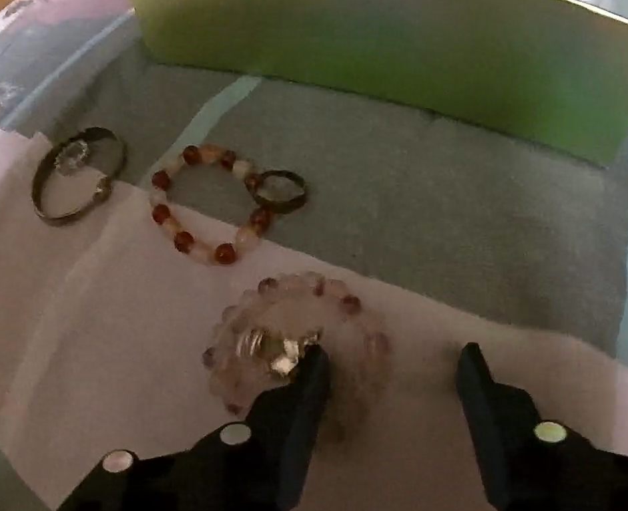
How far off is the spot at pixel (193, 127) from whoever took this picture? roughly 189mm
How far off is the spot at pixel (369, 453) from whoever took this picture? roughly 106mm
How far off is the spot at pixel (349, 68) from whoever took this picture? roughly 175mm
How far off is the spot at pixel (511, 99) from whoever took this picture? roughly 146mm
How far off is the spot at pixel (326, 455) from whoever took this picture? roughly 107mm
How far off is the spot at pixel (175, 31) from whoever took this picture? roughly 201mm
